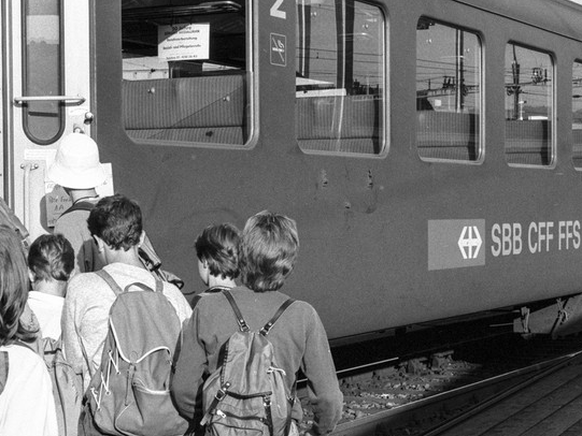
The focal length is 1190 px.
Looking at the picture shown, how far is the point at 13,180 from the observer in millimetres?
5072

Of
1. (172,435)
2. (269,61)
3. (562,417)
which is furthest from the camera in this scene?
(562,417)

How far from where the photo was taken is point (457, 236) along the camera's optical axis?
780 centimetres

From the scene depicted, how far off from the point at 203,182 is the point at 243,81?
615mm

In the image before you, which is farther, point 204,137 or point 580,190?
point 580,190

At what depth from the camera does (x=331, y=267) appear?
6547mm

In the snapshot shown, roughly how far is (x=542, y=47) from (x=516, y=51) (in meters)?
0.39

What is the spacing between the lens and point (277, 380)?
3388 millimetres

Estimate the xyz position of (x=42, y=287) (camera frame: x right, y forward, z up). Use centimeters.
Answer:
(-82, 391, -23)

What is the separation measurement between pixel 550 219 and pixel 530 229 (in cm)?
33

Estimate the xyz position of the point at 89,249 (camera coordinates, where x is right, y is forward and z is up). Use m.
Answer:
(-0.79, 4.63, -0.12)

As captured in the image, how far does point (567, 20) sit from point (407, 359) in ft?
9.48

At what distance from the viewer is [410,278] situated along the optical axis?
726 cm

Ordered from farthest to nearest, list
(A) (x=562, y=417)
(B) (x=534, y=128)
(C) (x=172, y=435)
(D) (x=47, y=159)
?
(B) (x=534, y=128)
(A) (x=562, y=417)
(D) (x=47, y=159)
(C) (x=172, y=435)

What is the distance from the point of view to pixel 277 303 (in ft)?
11.5

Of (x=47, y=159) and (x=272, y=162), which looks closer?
(x=47, y=159)

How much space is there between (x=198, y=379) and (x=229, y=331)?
179mm

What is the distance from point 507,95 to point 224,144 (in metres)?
3.02

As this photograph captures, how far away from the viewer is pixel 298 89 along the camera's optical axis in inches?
248

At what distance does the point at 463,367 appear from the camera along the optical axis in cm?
965

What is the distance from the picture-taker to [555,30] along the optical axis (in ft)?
29.3

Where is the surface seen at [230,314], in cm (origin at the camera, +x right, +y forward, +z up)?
(-18, 347, -28)

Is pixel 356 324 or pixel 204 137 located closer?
pixel 204 137
